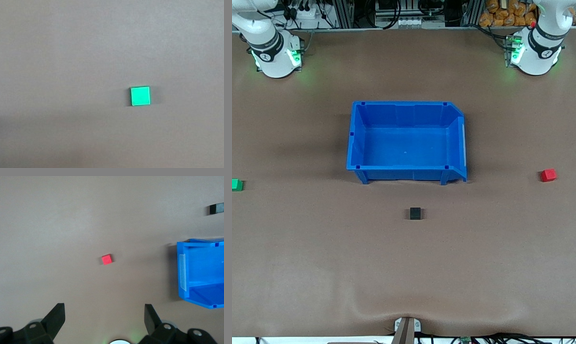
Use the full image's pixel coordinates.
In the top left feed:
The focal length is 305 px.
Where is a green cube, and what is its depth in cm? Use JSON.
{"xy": [139, 95], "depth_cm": 59.5}
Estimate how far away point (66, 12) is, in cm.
60.1
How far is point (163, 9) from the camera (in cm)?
59.5
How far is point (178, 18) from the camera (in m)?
0.598
